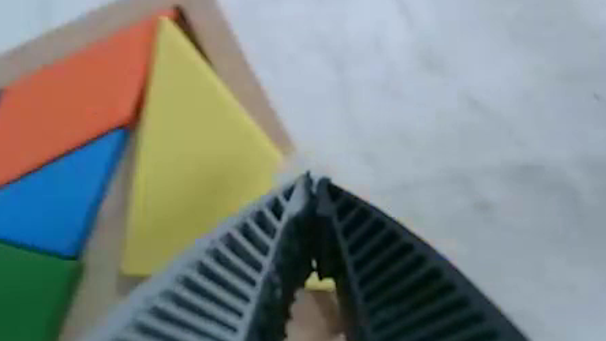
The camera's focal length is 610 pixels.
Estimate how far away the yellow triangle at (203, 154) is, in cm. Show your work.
Actual size ≈ 4.4 cm
Endpoints: (136, 146), (281, 164)
Size in the image = √((281 − 136)² + (164 − 146)²) = 146 px
Depth = focal length × actual size ÷ size in the image = 610 × 4.4 ÷ 146 = 18.4 cm
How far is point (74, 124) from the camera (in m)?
0.190
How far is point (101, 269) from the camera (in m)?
0.180
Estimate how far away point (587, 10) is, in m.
0.210
